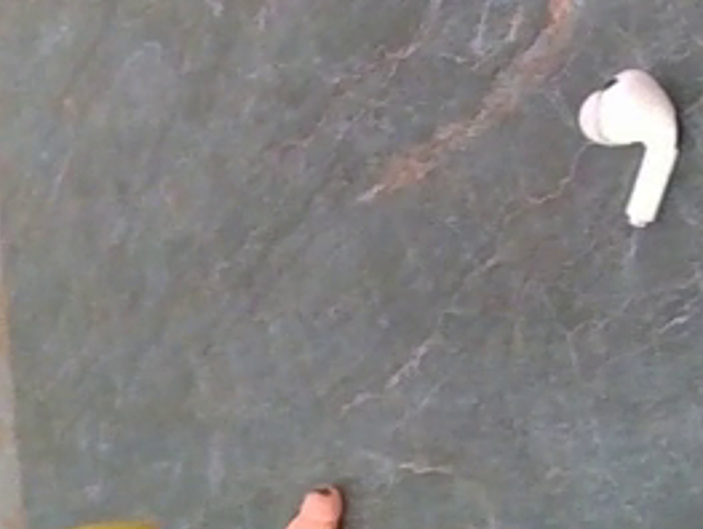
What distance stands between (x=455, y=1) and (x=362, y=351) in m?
0.110

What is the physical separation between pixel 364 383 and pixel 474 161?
0.084 meters

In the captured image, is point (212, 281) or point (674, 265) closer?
point (674, 265)

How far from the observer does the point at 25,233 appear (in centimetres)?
57.7

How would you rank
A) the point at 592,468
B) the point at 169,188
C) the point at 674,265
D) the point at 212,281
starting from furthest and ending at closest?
the point at 169,188 → the point at 212,281 → the point at 592,468 → the point at 674,265

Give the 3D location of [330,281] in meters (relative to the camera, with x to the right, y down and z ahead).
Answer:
(-0.006, 0.005, 0.332)

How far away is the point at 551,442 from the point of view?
10.01 inches

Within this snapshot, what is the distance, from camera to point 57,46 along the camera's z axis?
0.520 meters

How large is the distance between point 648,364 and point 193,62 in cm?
23.5

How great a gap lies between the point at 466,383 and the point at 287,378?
94 mm

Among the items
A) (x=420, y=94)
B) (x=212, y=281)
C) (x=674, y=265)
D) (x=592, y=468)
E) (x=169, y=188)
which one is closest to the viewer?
(x=674, y=265)

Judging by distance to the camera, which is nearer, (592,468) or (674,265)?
(674,265)

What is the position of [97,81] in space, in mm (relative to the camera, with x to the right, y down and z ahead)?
(-112, -83, 480)

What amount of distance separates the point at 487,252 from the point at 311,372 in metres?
0.097

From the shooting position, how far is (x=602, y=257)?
0.235 m

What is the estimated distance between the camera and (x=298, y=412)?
0.355m

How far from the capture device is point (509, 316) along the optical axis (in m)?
0.264

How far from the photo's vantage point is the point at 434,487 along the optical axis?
29.6 cm

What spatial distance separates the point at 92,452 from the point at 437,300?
0.911 ft

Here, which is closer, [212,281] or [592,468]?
[592,468]

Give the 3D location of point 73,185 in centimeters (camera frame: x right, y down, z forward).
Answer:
(-13.0, -3.8, 51.3)

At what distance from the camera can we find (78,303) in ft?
1.691

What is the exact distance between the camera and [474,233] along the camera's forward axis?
27.2 cm
